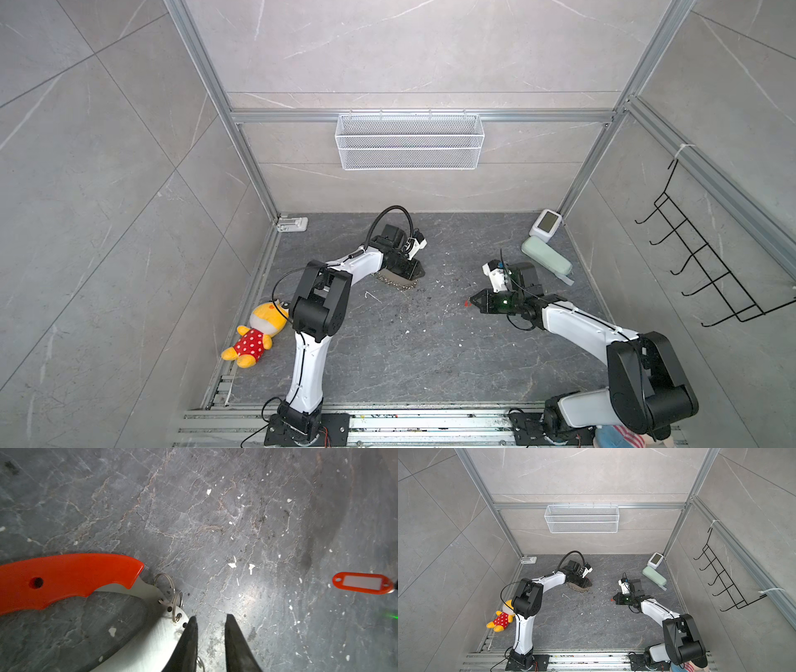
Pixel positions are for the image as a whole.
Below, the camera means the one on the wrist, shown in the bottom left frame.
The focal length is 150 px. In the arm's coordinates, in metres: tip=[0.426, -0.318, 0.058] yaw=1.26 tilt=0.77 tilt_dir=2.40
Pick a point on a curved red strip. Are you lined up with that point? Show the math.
Curved red strip: at (68, 576)
Going straight down, the gripper lands at: (192, 612)
Gap right in the image ≈ -0.087 m
Gap up in the image ≈ 0.030 m
Image right, in the arm's axes = (cos(yaw), sin(yaw)) = (cos(1.26), sin(1.26)) = (0.306, 0.952)
Image up, in the arm's axes = (-sin(yaw), cos(yaw)) = (-0.952, 0.306)
Move = gap right · image right + gap up · image up = -0.087 · (0.306, 0.952) + 0.030 · (-0.952, 0.306) = (-0.055, -0.074) m
Goal = tip + move = (0.426, -0.318) + (-0.055, -0.074) = (0.371, -0.392) m
Length of the move = √((-0.055)² + (-0.074)²) = 0.092 m
Lined up (within 0.02 m)? 0.092 ≥ 0.02, so no
